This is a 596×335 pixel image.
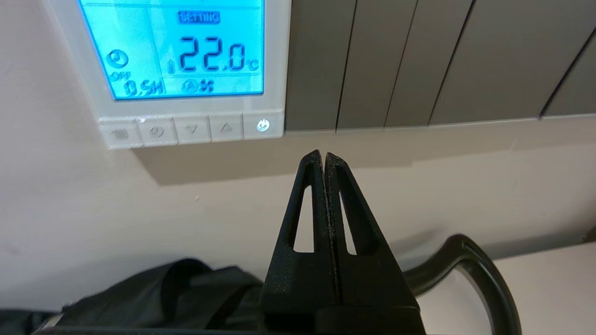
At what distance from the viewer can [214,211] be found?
0.214m

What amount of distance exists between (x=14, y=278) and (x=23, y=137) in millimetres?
130

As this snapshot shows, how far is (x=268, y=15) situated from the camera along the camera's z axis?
122 mm

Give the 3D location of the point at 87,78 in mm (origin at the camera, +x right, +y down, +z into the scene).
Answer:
(-86, -38, 122)

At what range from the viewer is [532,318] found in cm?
27.9

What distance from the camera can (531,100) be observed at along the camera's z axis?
18.9cm

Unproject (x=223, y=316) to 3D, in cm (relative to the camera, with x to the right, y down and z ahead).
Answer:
(-5.0, 9.5, 19.8)

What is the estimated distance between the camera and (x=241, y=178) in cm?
19.8

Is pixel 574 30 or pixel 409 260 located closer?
pixel 574 30

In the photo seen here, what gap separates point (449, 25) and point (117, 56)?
14.8 cm

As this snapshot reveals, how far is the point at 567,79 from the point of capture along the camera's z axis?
0.602ft

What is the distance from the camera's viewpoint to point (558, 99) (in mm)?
193

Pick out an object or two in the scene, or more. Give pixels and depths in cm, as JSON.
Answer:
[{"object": "white-framed wall control panel", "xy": [274, 56], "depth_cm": 13.3}, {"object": "lit power button", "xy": [263, 124], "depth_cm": 15.4}]

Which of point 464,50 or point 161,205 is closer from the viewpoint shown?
point 464,50

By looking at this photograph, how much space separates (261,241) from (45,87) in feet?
0.559

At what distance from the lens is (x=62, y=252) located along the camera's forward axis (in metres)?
0.206

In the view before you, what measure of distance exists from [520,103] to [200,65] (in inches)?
7.50

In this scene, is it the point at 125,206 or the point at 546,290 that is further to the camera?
the point at 546,290
